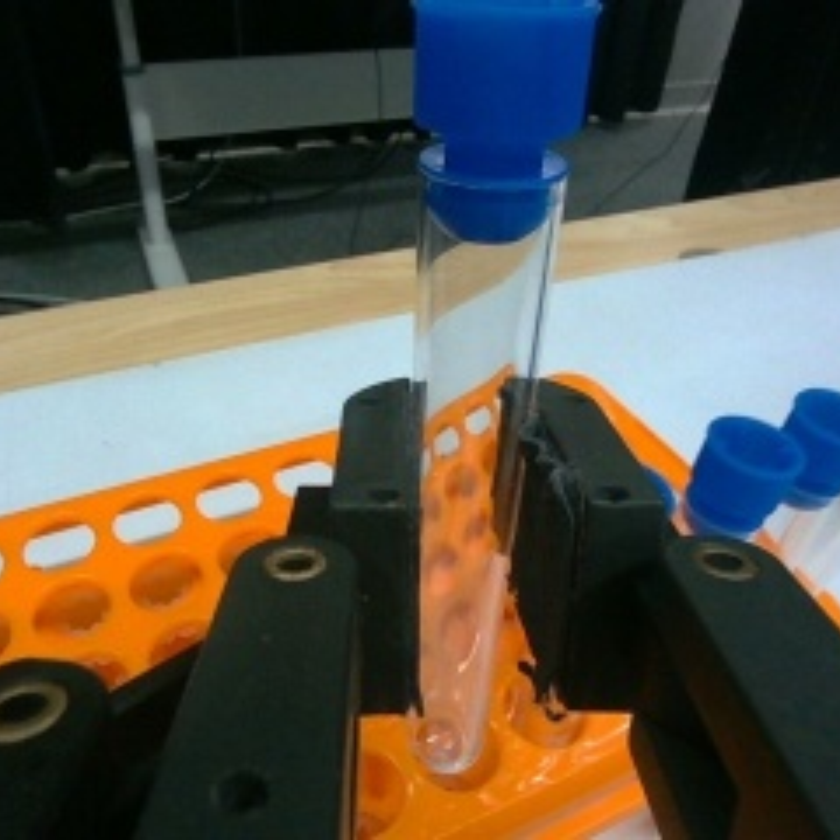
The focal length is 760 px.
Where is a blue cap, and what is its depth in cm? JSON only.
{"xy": [838, 428], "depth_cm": 13.6}
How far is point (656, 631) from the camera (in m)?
0.071
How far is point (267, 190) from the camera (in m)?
1.990
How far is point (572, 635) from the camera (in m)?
0.078
